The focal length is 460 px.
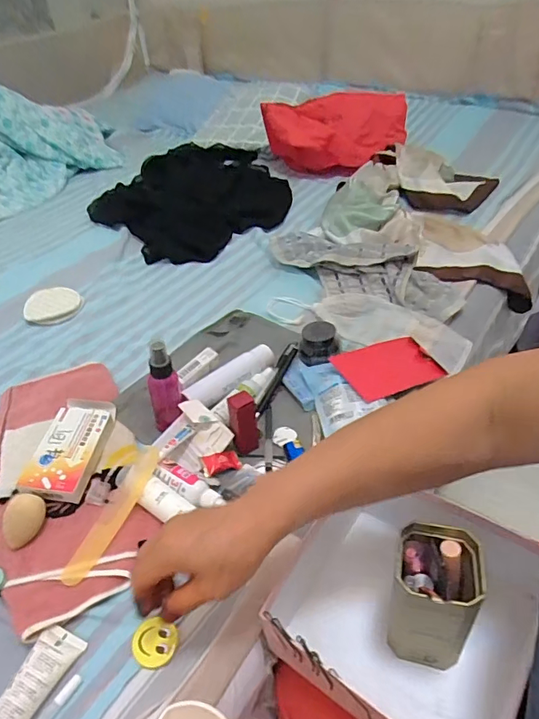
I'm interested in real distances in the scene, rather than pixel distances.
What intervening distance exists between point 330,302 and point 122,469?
1.406 ft

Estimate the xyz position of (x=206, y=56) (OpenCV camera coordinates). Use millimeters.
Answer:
(-288, -1363, 2145)

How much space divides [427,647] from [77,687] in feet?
1.076

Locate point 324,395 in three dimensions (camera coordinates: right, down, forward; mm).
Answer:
(73, 49, 612)

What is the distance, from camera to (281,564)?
46.2 cm

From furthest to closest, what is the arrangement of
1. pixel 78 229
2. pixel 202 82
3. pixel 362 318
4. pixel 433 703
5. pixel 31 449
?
pixel 202 82 > pixel 78 229 > pixel 362 318 > pixel 31 449 > pixel 433 703

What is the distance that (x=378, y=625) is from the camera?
443mm

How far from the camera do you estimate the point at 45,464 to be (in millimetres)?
513

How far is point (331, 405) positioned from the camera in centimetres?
59.5

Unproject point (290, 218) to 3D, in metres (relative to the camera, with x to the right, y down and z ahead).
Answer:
(0.046, -0.320, 1.074)

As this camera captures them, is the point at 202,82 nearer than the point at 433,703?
No

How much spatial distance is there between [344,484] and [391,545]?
7.82 inches

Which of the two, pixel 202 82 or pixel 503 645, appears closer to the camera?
pixel 503 645

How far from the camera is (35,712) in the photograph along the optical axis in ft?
1.204

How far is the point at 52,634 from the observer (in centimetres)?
41.0

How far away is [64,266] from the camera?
0.978m

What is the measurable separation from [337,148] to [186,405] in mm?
898

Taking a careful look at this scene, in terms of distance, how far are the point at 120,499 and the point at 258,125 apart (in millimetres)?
1186

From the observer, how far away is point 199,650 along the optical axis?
416 mm

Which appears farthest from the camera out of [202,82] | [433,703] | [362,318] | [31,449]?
[202,82]

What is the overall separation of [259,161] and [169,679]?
1268 millimetres

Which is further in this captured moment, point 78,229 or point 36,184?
point 36,184

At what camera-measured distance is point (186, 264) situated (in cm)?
91.5
